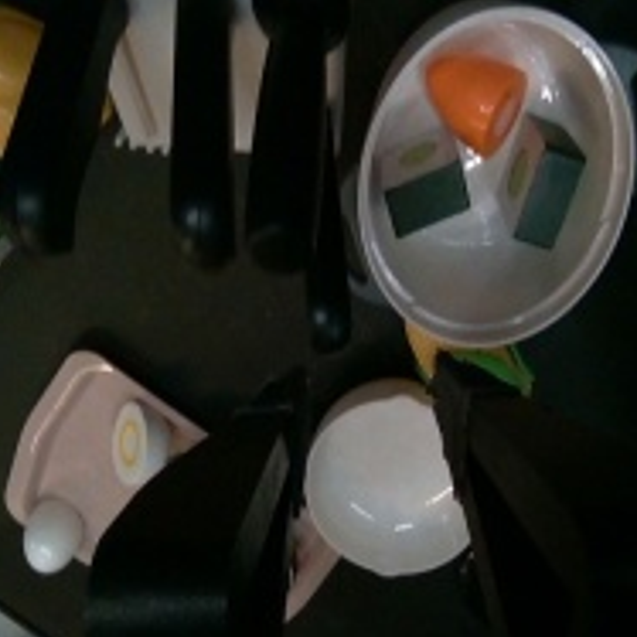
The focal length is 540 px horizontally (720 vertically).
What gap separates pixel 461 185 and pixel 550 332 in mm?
100

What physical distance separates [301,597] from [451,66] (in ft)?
1.012

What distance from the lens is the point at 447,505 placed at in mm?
364

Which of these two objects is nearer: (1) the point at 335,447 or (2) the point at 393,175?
(2) the point at 393,175

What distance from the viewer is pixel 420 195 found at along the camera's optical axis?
0.246 meters

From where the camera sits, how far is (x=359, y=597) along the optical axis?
1.434 feet

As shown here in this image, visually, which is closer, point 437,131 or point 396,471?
point 437,131

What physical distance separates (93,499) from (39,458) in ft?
0.149

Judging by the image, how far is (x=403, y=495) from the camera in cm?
36.2

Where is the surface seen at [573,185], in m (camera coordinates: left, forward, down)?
(-0.119, 0.243, -0.046)

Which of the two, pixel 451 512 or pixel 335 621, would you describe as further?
pixel 335 621

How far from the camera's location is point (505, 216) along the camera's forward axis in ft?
0.890

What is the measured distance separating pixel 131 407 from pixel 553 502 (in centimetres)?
30.9

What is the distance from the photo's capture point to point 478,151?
9.49 inches

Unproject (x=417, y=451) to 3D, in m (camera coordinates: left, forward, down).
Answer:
(-0.065, 0.346, 0.065)

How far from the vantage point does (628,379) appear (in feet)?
1.000

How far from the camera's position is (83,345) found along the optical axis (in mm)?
340
